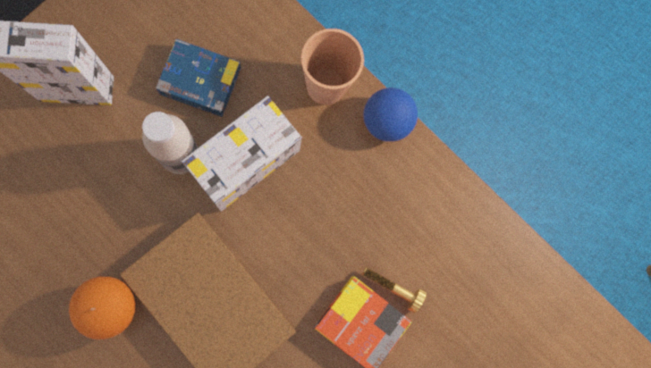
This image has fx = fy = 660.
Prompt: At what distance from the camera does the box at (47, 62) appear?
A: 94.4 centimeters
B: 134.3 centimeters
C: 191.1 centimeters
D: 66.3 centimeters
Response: D: 66.3 centimeters

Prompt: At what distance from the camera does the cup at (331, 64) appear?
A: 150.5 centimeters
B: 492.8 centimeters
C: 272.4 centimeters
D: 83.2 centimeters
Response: D: 83.2 centimeters

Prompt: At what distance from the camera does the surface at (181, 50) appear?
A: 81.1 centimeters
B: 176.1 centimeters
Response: A: 81.1 centimeters

